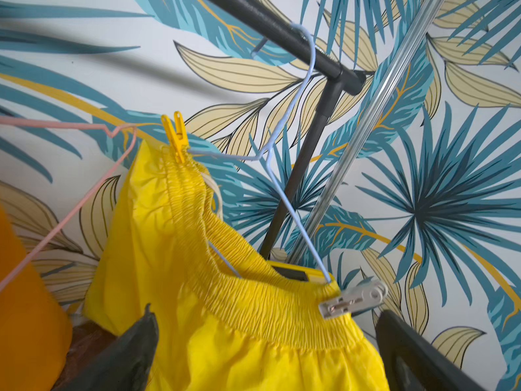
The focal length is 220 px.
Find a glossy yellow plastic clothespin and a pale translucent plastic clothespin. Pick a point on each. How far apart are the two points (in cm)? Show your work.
Glossy yellow plastic clothespin: at (176, 135), depth ≈ 26.0 cm
Pale translucent plastic clothespin: at (353, 300), depth ≈ 17.7 cm
Difference in the image plane ≈ 22.7 cm
Depth difference = 26.0 - 17.7 = 8.3 cm
Straight-line distance = √(difference in the image plane² + depth difference²) = √(22.7² + 8.3²) = 24.2 cm
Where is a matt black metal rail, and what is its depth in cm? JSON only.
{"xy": [294, 36], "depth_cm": 16.4}
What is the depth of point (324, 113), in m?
0.247
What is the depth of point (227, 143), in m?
0.498
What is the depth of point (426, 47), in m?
0.592
